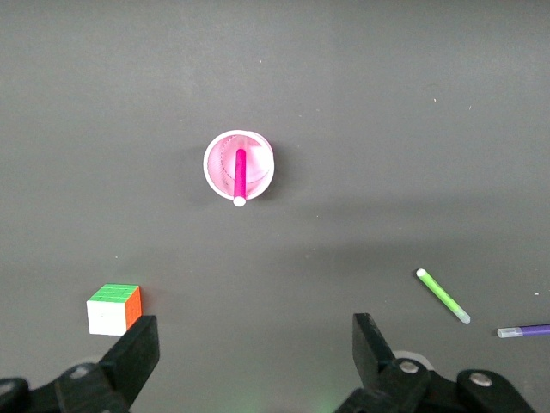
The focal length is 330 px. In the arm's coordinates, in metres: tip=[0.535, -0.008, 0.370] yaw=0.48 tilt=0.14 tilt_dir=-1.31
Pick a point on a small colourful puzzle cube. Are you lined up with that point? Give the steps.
Small colourful puzzle cube: at (113, 308)
Spot straight below the gripper: (278, 196)
Gap right in the image ≈ -0.261 m
Gap up in the image ≈ -0.164 m
Image right, in the arm's axes = (cos(yaw), sin(yaw)) = (cos(0.48), sin(0.48)) = (0.887, 0.462)
Image up, in the arm's axes = (-sin(yaw), cos(yaw)) = (-0.462, 0.887)
Move = gap right · image right + gap up · image up = -0.261 · (0.887, 0.462) + (-0.164) · (-0.462, 0.887) = (-0.156, -0.266) m
Target = tip + move = (0.535, -0.008) + (-0.156, -0.266) = (0.379, -0.274) m
Distance to move = √((-0.156)² + (-0.266)²) = 0.308 m
Lined up (within 0.02 m)? 0.308 ≥ 0.02, so no
